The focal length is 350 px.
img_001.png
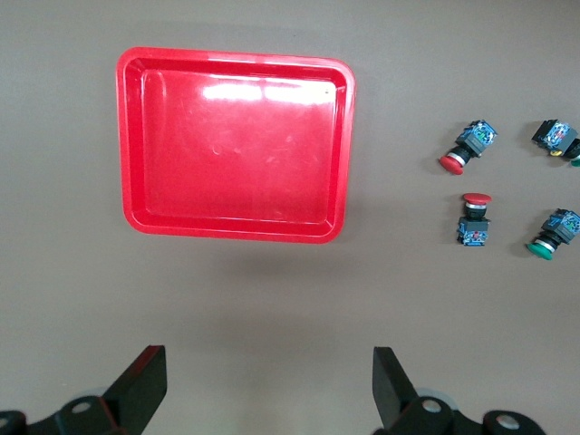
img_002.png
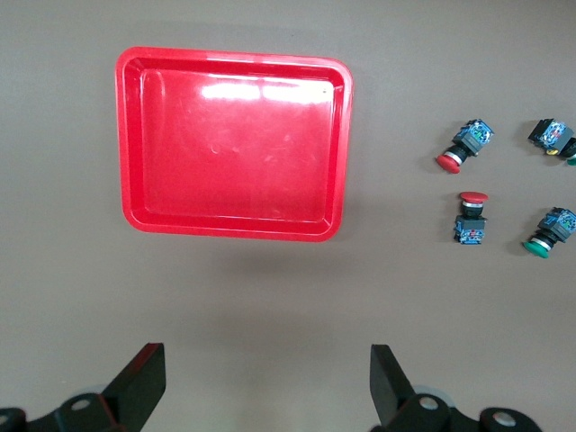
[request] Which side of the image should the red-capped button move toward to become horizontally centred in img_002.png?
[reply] left
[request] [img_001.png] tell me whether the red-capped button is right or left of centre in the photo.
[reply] right
